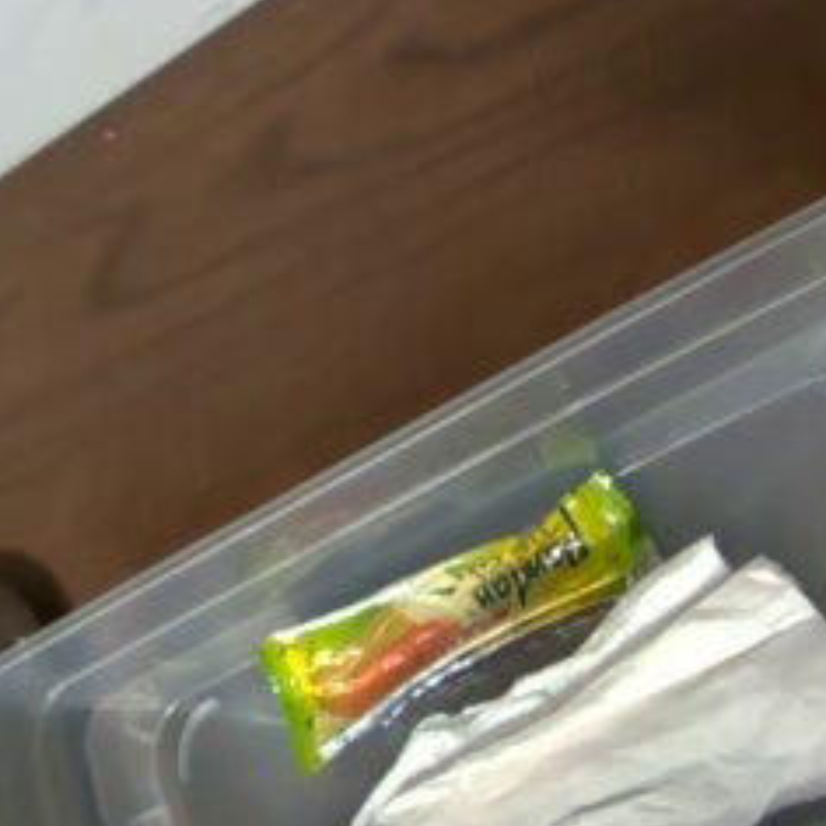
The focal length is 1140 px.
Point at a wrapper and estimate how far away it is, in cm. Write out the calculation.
Pixel: (453, 621)
Endpoints: (285, 707), (638, 527)
Size in pixels = sqrt((638 - 285)^2 + (707 - 527)^2) = 396 px
True size ≈ 12.8 cm
Depth = focal length * true size / size in pixels = 1140 * 12.8 / 396 = 36.8 cm
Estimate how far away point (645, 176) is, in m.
0.406
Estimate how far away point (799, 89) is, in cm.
39.0
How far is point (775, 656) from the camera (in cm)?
31.7
